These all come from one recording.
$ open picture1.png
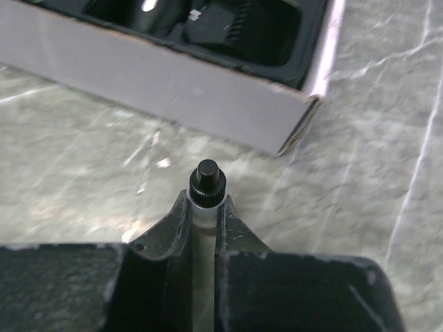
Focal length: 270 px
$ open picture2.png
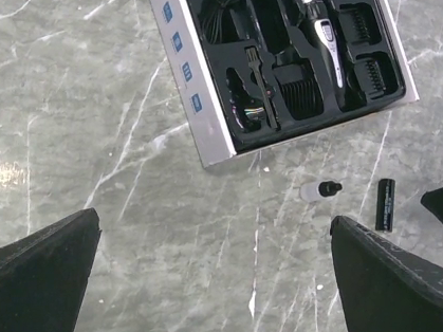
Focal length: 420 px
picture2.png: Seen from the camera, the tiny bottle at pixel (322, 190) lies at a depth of 43 cm.
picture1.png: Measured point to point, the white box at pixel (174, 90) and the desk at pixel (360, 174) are 13 cm apart.
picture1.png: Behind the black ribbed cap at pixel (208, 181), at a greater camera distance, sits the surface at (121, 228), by 4 cm.
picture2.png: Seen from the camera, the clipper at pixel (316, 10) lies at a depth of 45 cm.
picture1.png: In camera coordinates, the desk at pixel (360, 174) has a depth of 17 cm.
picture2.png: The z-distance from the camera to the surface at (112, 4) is 39 cm.
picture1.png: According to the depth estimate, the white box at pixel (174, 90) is 15 cm from the camera.
